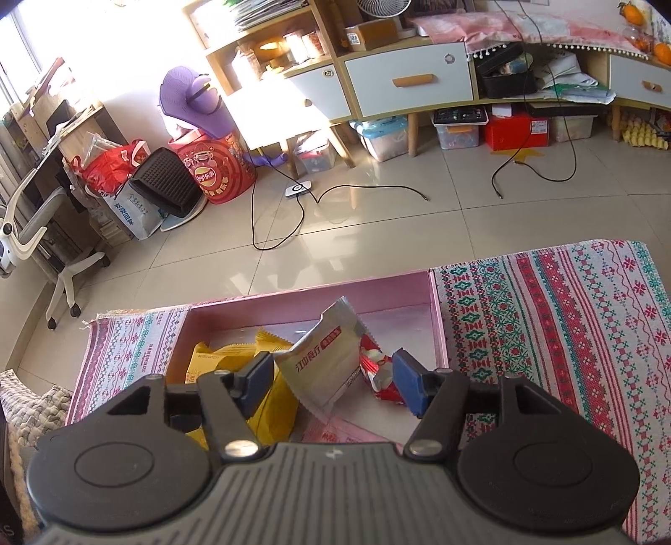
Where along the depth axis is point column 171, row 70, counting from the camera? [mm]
833 millimeters
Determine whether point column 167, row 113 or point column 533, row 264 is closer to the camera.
point column 533, row 264
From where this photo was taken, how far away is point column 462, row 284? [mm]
274 millimeters
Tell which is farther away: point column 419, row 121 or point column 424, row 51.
point column 419, row 121
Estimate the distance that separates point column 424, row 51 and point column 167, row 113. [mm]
834 millimeters
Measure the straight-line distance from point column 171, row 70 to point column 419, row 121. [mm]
910 millimeters
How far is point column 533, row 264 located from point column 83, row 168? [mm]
1664 millimeters
